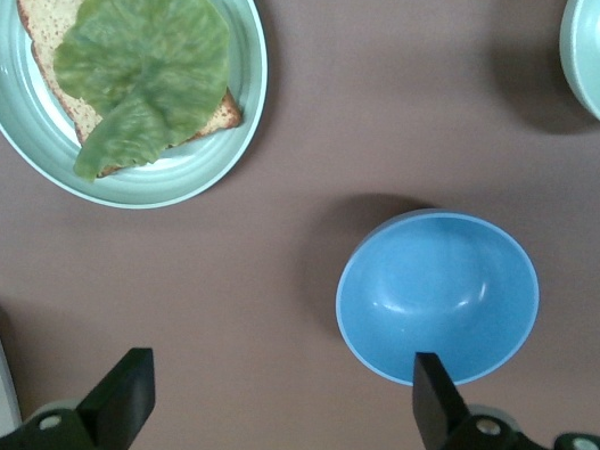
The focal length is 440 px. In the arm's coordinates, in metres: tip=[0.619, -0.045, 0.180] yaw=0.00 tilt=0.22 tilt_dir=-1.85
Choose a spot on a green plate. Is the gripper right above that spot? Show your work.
Green plate: at (24, 107)
Where the gripper would land: (313, 218)
Error right in the image ≈ -0.202 m
Error up in the image ≈ 0.088 m
Image right, in the arm's axes = (cos(yaw), sin(yaw)) = (cos(0.00), sin(0.00)) = (1.000, 0.000)
Image up, in the arm's axes = (-sin(yaw), cos(yaw)) = (0.000, 1.000)
Move = error right · image right + error up · image up = -0.202 · (1.000, 0.000) + 0.088 · (0.000, 1.000) = (-0.202, 0.088) m
Goal = tip + move = (0.619, -0.045) + (-0.202, 0.088) = (0.417, 0.043) m
Length of the move = √((-0.202)² + 0.088²) = 0.220 m
Lined up (within 0.02 m)? 0.220 ≥ 0.02, so no
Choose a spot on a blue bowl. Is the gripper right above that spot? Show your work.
Blue bowl: at (438, 283)
Where the gripper would land: (313, 218)
Error right in the image ≈ 0.098 m
Error up in the image ≈ -0.049 m
Image right, in the arm's axes = (cos(yaw), sin(yaw)) = (cos(0.00), sin(0.00)) = (1.000, 0.000)
Image up, in the arm's axes = (-sin(yaw), cos(yaw)) = (0.000, 1.000)
Move = error right · image right + error up · image up = 0.098 · (1.000, 0.000) + (-0.049) · (0.000, 1.000) = (0.098, -0.049) m
Goal = tip + move = (0.619, -0.045) + (0.098, -0.049) = (0.717, -0.094) m
Length of the move = √(0.098² + (-0.049)²) = 0.110 m
Lined up (within 0.02 m)? 0.110 ≥ 0.02, so no
